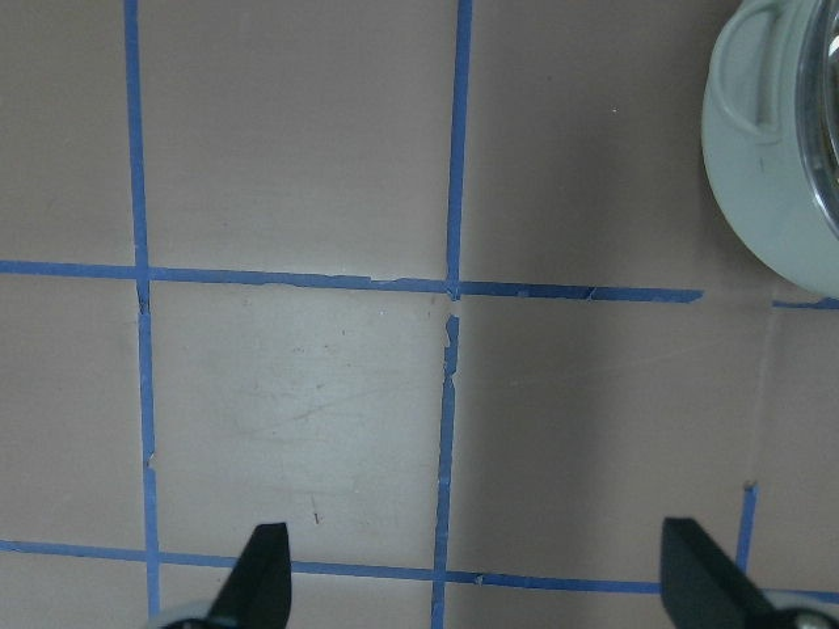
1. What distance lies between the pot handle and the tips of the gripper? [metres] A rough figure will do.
about 0.30 metres
